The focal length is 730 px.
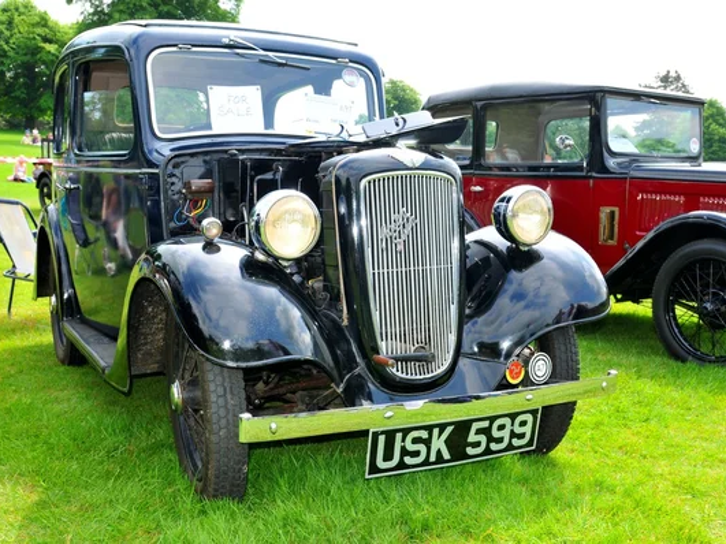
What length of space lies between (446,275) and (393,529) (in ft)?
3.05

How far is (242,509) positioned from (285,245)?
944mm

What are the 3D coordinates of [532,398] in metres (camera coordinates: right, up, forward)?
(0.60, -0.44, 2.56)

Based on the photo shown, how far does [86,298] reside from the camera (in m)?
4.22

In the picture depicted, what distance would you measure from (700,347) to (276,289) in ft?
11.7

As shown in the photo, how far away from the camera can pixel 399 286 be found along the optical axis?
2.64 m

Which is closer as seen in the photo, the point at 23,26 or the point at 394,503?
the point at 394,503

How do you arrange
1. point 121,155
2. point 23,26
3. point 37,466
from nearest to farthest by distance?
point 37,466
point 121,155
point 23,26

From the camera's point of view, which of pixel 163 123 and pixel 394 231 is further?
pixel 163 123

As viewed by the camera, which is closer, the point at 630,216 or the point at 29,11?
the point at 630,216

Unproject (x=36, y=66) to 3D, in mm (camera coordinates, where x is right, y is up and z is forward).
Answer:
(-23511, 14812, 53298)

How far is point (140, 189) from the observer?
11.6 ft

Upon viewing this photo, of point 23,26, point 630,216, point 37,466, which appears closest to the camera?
point 37,466

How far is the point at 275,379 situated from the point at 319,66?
1875 mm

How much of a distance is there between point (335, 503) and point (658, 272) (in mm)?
3363

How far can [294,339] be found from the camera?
2.47 m

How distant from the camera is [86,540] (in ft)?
8.05

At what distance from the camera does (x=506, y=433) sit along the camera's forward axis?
259 centimetres

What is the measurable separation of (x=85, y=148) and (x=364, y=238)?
2337 mm

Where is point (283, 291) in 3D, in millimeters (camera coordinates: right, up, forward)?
(-280, -70, 2594)

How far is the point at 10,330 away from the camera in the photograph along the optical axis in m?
5.32

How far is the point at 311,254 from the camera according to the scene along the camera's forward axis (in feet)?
9.77

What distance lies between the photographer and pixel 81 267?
4.26m
